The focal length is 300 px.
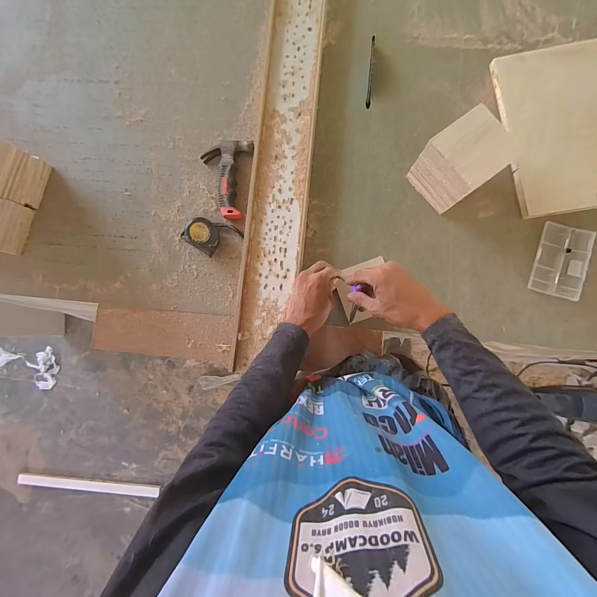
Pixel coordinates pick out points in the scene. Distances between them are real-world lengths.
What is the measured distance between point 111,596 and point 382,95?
2.593 ft

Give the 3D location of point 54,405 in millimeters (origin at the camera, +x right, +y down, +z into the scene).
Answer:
(-1128, 493, 1368)

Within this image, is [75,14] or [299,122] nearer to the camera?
[299,122]

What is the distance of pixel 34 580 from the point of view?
1298 mm

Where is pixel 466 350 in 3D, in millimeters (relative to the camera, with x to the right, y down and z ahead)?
(205, 63, 362)

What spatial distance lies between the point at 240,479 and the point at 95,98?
78.0cm

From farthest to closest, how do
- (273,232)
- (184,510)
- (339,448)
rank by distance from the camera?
1. (273,232)
2. (339,448)
3. (184,510)

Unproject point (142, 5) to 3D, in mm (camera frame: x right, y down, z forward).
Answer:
(-335, -627, 635)

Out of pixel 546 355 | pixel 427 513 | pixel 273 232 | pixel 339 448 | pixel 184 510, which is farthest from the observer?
pixel 546 355

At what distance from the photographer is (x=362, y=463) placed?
300mm

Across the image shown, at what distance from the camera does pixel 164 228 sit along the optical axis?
1.956 ft

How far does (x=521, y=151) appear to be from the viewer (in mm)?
542

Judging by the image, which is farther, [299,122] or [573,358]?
[573,358]

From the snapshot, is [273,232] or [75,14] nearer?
[273,232]

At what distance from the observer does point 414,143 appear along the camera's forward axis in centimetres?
57.3

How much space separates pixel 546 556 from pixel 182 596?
0.259 m

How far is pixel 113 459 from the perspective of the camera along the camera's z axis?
53.42 inches

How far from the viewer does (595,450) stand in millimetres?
495

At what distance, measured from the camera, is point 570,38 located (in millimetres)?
570

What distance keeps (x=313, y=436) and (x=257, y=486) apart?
97 mm

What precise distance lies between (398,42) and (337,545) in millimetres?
811

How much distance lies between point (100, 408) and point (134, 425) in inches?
6.74

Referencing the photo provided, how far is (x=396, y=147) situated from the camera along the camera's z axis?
1.882 ft
